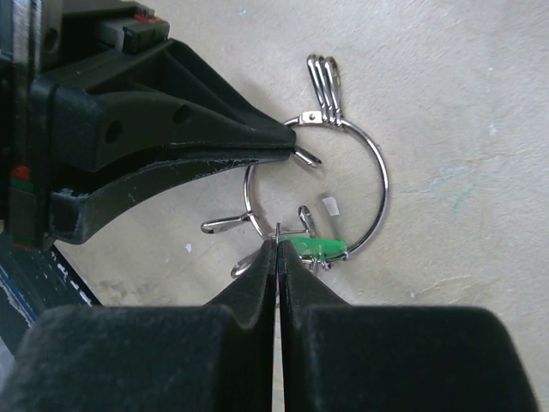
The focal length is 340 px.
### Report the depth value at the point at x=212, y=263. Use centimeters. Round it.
Its depth is about 23 cm.

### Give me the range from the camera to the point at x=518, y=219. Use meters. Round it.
Maybe 0.16 m.

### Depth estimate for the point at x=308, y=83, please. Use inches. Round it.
Depth: 8 in.

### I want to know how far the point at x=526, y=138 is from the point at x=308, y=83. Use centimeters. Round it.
~11 cm

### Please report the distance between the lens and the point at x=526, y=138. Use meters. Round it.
I'd estimate 0.15 m.

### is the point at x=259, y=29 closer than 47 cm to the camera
yes

